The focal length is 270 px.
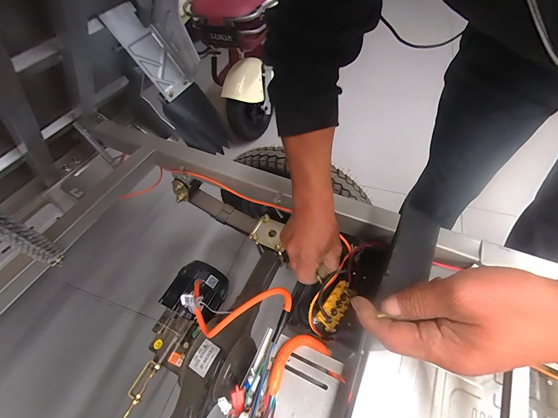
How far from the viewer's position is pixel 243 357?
0.585 metres

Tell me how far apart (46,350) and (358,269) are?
4.191 ft

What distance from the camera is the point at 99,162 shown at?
88.2 centimetres

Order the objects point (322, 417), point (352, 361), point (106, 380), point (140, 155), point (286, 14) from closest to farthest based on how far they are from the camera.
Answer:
point (286, 14) < point (322, 417) < point (352, 361) < point (140, 155) < point (106, 380)

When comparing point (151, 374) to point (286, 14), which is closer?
point (286, 14)

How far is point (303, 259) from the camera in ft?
1.231

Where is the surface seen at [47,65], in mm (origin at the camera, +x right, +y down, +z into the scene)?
(-516, -319, 597)

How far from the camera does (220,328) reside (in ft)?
1.513

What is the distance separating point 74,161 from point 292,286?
892 mm

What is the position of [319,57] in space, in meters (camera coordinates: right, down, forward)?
(0.051, -0.191, 0.340)

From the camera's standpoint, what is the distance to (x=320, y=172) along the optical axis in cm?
38.1

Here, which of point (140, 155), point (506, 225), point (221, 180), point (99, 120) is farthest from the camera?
point (506, 225)

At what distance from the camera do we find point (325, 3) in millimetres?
310

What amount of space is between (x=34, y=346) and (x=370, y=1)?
147.8 cm

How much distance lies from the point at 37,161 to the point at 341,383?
99.5cm

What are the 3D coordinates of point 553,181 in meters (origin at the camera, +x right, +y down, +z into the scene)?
(0.616, -0.062, 0.610)

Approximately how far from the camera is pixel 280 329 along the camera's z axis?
0.406 meters

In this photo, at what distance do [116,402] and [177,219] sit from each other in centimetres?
68.4

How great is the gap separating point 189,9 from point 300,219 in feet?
3.357

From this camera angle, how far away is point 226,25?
1.003 metres

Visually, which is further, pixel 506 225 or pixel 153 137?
pixel 506 225

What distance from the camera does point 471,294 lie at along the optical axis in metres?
0.181

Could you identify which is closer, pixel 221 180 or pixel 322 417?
pixel 322 417
